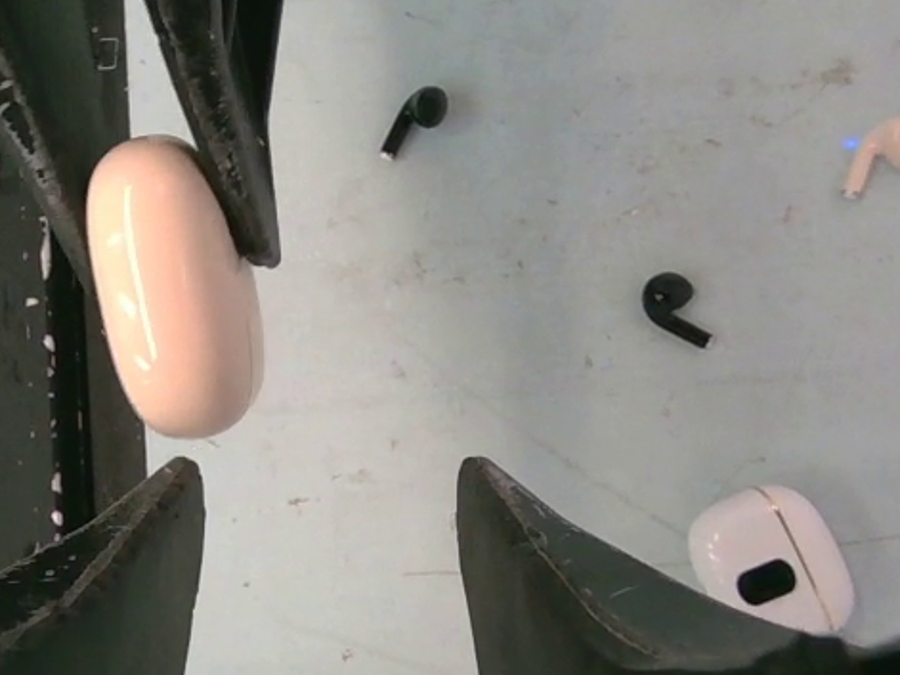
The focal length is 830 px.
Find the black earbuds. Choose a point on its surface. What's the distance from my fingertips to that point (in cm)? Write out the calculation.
Where the fingertips would meet: pixel (325, 473), depth ≈ 14.9 cm
Black earbuds: pixel (675, 304), depth ≈ 29.0 cm
Ahead = object depth - fingertip depth = 29.0 - 14.9 = 14.1 cm
Right of the fingertips ≈ 12.3 cm
Down from the fingertips ≈ -4.2 cm
Straight-line distance = sqrt(ahead^2 + right^2 + down^2) = sqrt(14.1^2 + 12.3^2 + (-4.2)^2) = 19.2 cm
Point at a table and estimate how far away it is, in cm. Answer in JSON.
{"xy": [583, 29], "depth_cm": 30.8}
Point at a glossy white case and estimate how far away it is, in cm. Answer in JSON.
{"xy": [771, 561], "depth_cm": 26.8}
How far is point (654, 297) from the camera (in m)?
0.290
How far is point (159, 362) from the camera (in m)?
0.133
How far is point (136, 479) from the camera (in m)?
0.316
